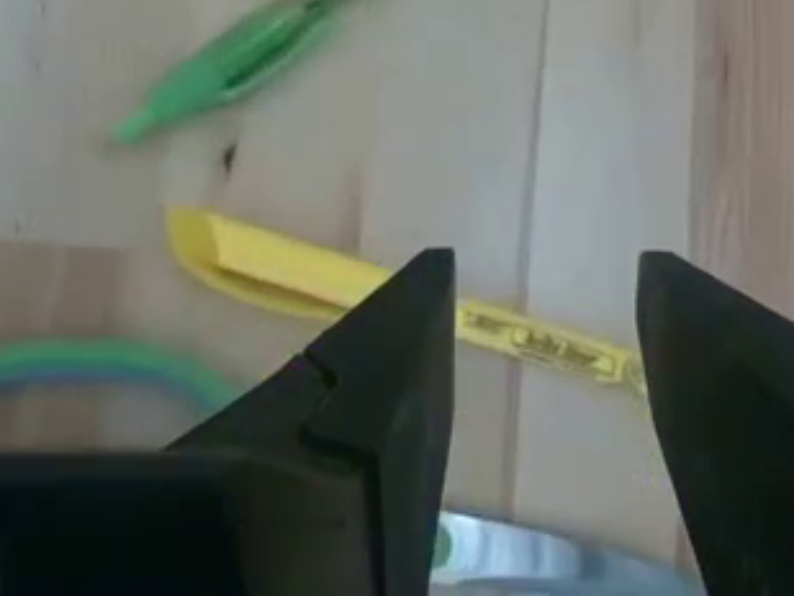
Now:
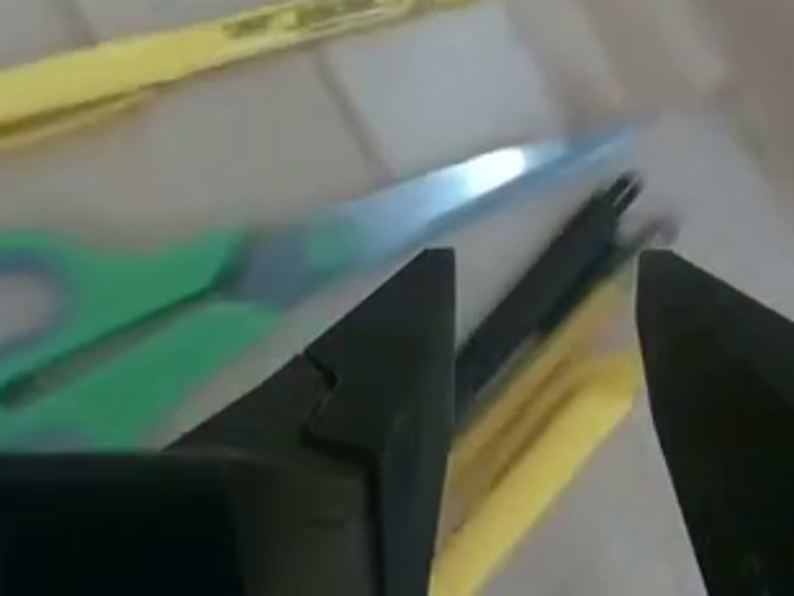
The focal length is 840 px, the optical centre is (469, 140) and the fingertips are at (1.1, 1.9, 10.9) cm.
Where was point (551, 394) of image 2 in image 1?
out of view
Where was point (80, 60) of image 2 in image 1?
[333, 261]
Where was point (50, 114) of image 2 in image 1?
[286, 291]
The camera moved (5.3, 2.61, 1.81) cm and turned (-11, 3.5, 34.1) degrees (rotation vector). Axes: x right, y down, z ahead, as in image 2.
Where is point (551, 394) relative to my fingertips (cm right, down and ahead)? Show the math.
In image 1: out of view, so can't triangulate
Depth by eye ≈ 19.0 cm
Right of the camera = (x − centre x) × depth / focal length = (551 − 469) × 19.0 / 840 = 1.9 cm
Down from the camera = (y − centre y) × depth / focal length = (394 − 140) × 19.0 / 840 = 5.7 cm
From the fingertips = (right, down, depth) − fingertips = (1.9, 5.7, 19.0) − (1.1, 1.9, 10.9) = (0.8, 3.8, 8.1) cm
If I closed now, would that point be between the fingertips? no
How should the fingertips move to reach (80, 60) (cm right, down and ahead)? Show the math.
In image 1: (333, 261)
Lens distortion: small
Without the rotation = (333, 261) rotated by (11, -3.5, -34.1) degrees = (330, 178)
Shift in x = 330 − 80 = 250 px
Pixels from centre = 330 − 469 = -139 px
Depth = (focal length × move right − pixels from centre × move ahead) / shift = (840 × 5.3 − (-139) × 1.81) / 250 = (4452 − (-251.59)) / 250 = 4703.59 / 250 = 18.8 cm
Right of the camera = (x − centre x) × depth / focal length = (80 − 469) × 18.8 / 840 = -8.7 cm
Down from the camera = (y − centre y) × depth / focal length = (60 − 140) × 18.8 / 840 = -1.8 cm
From the fingertips = (right, down, depth) − fingertips = (-8.7, -1.8, 18.8) − (1.1, 1.9, 10.9) = (-9.8, -3.7, 7.9) cm
If I closed now, would that point be between the fingertips? no
